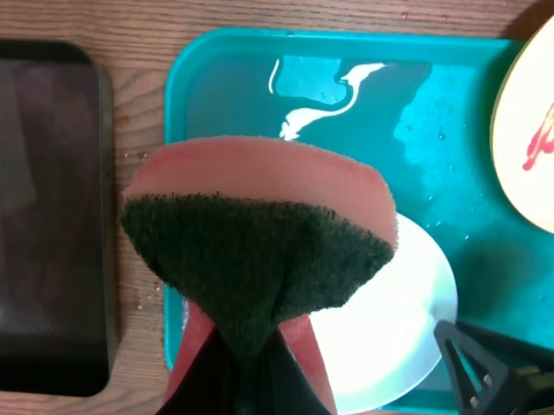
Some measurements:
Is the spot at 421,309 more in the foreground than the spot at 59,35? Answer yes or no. No.
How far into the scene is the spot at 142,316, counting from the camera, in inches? 12.6
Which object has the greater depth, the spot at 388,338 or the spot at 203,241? spot at 388,338
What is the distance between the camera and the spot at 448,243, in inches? 12.5
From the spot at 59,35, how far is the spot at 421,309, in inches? 14.2
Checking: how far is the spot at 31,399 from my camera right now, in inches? 13.2
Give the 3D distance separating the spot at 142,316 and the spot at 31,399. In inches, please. 5.7
